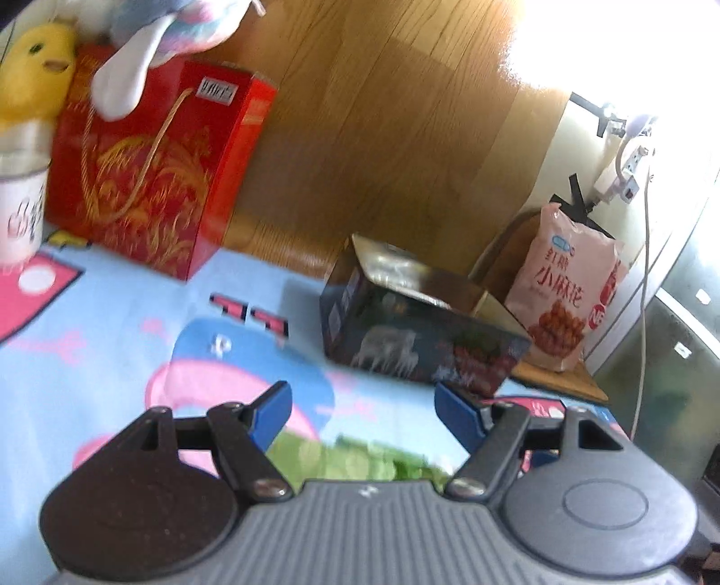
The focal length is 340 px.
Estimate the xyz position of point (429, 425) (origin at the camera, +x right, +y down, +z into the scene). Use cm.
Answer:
(5.3, 10.1, 27.3)

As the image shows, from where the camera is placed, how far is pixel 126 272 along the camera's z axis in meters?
0.248

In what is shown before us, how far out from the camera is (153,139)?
0.701 ft

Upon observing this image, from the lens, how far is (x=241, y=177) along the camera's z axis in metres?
0.322

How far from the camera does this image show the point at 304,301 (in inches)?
14.10

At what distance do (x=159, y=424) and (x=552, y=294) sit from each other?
500 mm

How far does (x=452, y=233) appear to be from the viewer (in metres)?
0.457

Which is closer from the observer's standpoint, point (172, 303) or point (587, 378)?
point (172, 303)

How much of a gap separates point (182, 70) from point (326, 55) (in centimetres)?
17.6

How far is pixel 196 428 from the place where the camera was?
8.2cm

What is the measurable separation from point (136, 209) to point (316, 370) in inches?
8.75

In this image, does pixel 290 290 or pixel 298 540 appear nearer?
pixel 298 540

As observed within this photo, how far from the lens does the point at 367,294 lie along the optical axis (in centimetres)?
26.2

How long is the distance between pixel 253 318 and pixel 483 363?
228 mm

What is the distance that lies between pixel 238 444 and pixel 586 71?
0.611m

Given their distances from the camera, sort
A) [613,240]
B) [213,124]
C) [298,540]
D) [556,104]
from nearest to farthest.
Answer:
[298,540] → [213,124] → [556,104] → [613,240]

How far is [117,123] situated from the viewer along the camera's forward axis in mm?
198

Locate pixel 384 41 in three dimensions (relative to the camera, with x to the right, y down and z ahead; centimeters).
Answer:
(1.8, -30.6, 29.3)

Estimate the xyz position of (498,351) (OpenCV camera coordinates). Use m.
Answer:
(0.131, 0.043, 0.318)

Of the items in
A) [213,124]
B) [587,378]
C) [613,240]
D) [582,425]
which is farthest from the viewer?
[587,378]

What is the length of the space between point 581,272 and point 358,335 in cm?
38.8

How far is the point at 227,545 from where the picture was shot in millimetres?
43

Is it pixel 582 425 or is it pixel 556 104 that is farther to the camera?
pixel 556 104
